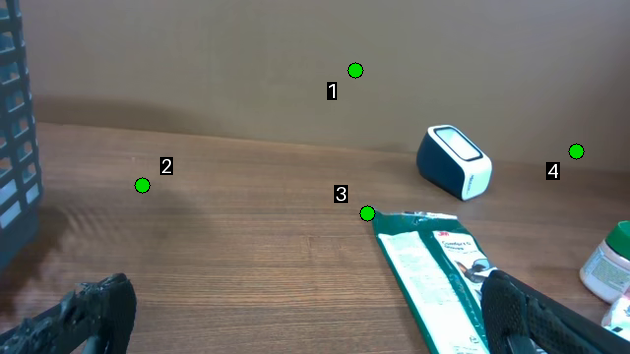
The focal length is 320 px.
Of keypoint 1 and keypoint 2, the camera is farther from keypoint 1.
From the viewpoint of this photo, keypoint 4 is seven hundred thirty-nine millimetres away.
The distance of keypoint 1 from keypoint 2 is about three hundred ninety-eight millimetres.
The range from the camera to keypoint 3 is four hundred fifty-three millimetres.
